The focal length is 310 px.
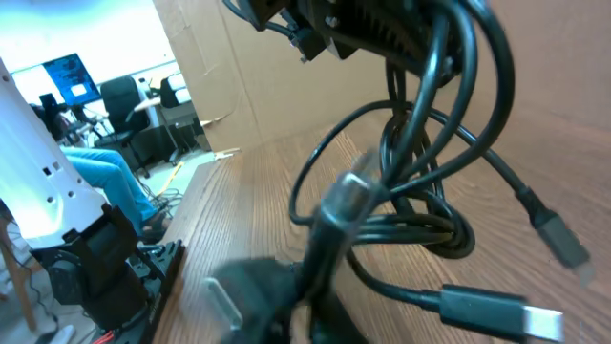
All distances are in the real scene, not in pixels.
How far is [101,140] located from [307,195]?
3253 millimetres

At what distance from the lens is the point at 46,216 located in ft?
0.972

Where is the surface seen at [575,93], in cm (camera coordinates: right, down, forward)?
(48.9, -13.9, 55.4)

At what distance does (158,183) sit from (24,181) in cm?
284.7

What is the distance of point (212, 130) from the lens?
87.9 centimetres

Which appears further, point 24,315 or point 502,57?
point 24,315

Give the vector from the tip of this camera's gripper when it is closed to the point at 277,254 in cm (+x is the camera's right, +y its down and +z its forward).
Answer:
(-3.8, 8.9, 36.5)

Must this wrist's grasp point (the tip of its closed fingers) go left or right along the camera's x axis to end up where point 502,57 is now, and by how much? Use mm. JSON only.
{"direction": "right", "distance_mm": 69}

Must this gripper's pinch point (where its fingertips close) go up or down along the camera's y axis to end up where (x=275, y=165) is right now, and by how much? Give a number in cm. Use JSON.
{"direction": "up", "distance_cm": 4.6}

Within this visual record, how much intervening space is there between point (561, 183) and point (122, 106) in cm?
366.2

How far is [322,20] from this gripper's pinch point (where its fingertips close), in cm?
12.6

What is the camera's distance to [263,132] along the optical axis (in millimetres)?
897

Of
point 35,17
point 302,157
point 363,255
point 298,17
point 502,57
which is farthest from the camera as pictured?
point 35,17

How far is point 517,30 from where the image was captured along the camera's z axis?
64.5 centimetres

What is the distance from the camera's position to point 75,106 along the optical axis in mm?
2103

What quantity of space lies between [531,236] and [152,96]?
3.642m

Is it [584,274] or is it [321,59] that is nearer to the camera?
[584,274]

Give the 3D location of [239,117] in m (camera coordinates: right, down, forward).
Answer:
(-0.179, -0.150, 0.869)

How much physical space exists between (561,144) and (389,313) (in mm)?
435

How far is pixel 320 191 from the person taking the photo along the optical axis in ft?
1.926

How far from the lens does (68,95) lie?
2068mm

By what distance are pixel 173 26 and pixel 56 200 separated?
59.7cm

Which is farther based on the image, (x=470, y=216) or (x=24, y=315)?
(x=24, y=315)

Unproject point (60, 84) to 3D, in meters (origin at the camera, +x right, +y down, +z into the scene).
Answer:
(-1.606, -0.570, 2.038)

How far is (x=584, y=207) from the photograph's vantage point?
1.261 ft

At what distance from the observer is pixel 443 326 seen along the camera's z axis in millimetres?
299

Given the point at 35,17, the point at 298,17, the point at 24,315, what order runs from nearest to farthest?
the point at 298,17 < the point at 24,315 < the point at 35,17
